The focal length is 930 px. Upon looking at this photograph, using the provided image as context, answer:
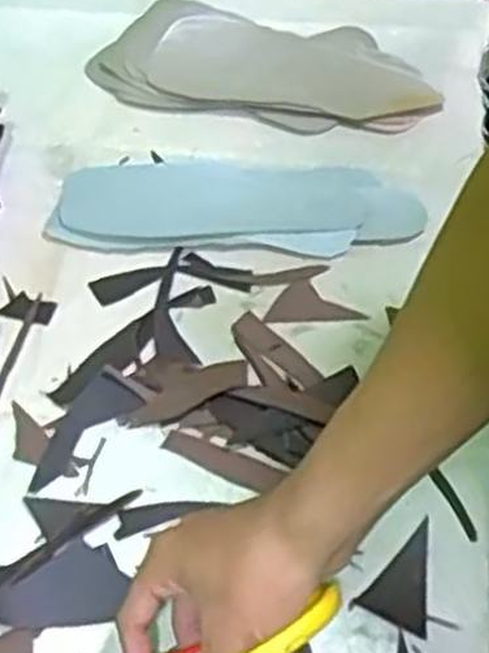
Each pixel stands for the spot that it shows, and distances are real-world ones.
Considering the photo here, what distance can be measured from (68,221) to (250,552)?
1.202ft

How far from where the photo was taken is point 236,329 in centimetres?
69.4

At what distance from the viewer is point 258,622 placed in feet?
1.559

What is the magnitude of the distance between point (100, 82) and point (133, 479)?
40.3 cm

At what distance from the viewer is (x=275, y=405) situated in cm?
65.8

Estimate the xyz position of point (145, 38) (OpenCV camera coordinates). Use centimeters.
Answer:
(-9.4, -27.3, 84.6)

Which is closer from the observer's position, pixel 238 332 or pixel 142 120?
pixel 238 332

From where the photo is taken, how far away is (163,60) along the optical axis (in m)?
0.827

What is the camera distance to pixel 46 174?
0.776 metres

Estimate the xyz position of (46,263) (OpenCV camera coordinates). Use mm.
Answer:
(-157, -51, 727)

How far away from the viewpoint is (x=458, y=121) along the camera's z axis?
2.657 ft

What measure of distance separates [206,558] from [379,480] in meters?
0.100

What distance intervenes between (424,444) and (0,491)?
0.306 meters

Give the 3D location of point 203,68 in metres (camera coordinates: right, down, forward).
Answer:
(-0.037, -0.236, 0.823)

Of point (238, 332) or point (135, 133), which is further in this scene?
point (135, 133)

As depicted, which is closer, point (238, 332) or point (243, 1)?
point (238, 332)

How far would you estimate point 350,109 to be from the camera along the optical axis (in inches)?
31.80

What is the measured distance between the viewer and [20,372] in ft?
2.214

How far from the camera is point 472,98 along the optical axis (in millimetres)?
825

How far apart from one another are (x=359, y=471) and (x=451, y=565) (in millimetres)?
172

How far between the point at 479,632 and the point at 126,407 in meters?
0.260
